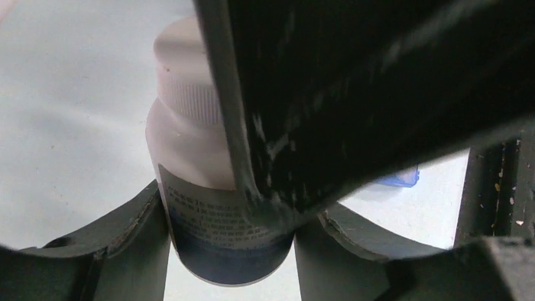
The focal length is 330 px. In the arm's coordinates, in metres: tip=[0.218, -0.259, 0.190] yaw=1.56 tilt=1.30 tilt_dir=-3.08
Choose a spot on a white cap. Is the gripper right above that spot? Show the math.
White cap: at (186, 93)
Where the gripper would land: (236, 181)
Offset right in the picture: about 0.008 m (as if seen from straight overhead; perspective puts the point's pixel left of the landing spot)
Offset up in the picture: about -0.001 m
Picture right, in the arm's axes = (cos(yaw), sin(yaw)) = (cos(1.56), sin(1.56)) = (0.011, 1.000)
Picture up, in the arm's axes = (-sin(yaw), cos(yaw)) = (-1.000, 0.011)
Move = offset right * picture right + offset up * picture up = 0.008 * (0.011, 1.000) + (-0.001) * (-1.000, 0.011) = (0.001, 0.008) m
Goal = tip + move = (0.218, -0.259) + (0.001, 0.008) = (0.219, -0.251) m
Length of the move = sqrt(0.001^2 + 0.008^2) = 0.008 m
Lined up (within 0.02 m)? 0.008 < 0.02, so yes
